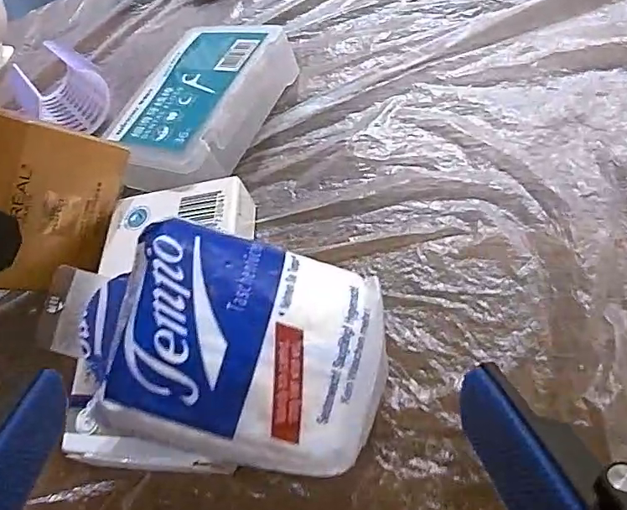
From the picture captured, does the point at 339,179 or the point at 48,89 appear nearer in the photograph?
the point at 339,179

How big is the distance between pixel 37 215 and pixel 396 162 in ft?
0.41

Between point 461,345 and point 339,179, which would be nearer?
point 461,345

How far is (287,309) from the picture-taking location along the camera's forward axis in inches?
4.88

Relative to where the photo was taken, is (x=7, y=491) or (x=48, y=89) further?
(x=48, y=89)

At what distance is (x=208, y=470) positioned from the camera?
0.448 ft

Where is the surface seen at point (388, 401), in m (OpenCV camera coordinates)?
(0.021, 0.040, 0.137)

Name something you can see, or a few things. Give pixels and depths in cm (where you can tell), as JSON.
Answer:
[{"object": "flat white carton", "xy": [191, 208]}, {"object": "cardboard box", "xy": [36, 195], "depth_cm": 15.5}]

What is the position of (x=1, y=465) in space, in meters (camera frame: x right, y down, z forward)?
(-0.054, 0.038, 0.073)

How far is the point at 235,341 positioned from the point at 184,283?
0.02 meters

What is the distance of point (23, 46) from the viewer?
34.8 centimetres

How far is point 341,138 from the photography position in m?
0.19

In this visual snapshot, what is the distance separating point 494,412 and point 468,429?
15 millimetres

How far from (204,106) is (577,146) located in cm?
13.7

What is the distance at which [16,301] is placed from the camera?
195 millimetres

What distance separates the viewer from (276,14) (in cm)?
25.4

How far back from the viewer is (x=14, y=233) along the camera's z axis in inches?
5.27

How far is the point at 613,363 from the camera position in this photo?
122 mm
